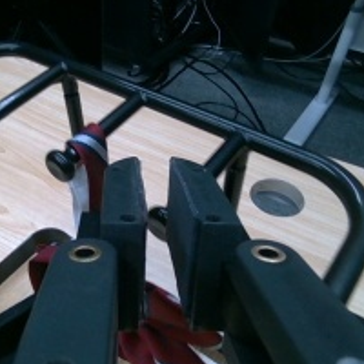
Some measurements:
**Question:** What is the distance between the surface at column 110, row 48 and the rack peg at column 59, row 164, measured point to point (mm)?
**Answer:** 1463 mm

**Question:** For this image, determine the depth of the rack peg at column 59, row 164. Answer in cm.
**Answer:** 13.1 cm

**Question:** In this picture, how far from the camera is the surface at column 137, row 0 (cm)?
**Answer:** 138.3 cm

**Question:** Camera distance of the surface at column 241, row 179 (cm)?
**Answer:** 16.2 cm

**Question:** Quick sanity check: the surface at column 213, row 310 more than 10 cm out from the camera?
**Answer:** no

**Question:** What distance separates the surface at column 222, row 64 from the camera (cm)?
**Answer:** 184.5 cm

